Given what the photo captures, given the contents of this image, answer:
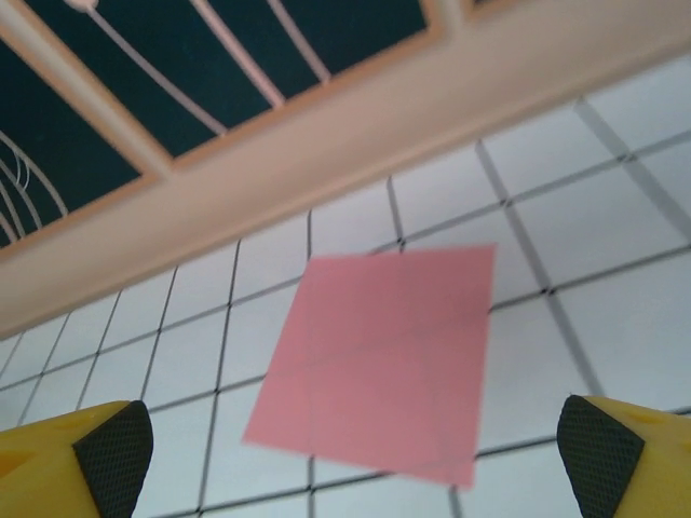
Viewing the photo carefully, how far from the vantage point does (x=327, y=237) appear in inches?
18.02

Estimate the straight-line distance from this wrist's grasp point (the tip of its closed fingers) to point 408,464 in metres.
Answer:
0.218

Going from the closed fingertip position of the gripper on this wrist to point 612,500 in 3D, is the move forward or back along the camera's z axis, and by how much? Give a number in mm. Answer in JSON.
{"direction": "back", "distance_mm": 17}

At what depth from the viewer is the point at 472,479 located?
0.261 metres

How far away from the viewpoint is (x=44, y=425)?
78mm

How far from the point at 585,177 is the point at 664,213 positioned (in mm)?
68

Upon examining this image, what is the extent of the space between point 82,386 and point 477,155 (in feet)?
1.687

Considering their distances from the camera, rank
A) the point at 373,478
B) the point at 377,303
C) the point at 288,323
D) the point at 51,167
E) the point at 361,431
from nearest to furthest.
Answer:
1. the point at 373,478
2. the point at 361,431
3. the point at 377,303
4. the point at 288,323
5. the point at 51,167

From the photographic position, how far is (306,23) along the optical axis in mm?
387

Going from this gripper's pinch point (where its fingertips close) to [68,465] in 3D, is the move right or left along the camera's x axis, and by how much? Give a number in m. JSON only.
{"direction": "left", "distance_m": 0.047}

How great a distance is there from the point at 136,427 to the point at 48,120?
0.478 metres

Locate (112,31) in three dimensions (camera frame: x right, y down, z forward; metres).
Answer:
(-0.211, -0.211, 0.383)

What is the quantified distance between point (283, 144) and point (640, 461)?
1.481ft

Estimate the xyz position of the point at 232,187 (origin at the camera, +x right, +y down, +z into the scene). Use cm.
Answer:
(-13.4, -9.1, 50.9)

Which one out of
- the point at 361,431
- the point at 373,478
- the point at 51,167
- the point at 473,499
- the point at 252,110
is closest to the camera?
the point at 473,499

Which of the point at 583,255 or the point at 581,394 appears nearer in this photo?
the point at 581,394

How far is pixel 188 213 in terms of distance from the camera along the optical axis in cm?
53.5

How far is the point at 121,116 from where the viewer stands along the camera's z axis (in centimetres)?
44.1

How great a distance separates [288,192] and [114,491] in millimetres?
454

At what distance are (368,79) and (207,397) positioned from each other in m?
0.346

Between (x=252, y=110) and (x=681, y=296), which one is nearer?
(x=681, y=296)

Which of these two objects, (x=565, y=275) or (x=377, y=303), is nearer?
(x=565, y=275)

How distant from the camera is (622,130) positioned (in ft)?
1.215

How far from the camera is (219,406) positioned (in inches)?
15.21

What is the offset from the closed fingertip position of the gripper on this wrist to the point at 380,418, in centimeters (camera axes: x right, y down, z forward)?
(2.4, 7.9, 21.8)

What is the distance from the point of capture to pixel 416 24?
15.46 inches

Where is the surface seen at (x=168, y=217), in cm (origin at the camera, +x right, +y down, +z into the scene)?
(-22.3, -5.8, 53.8)
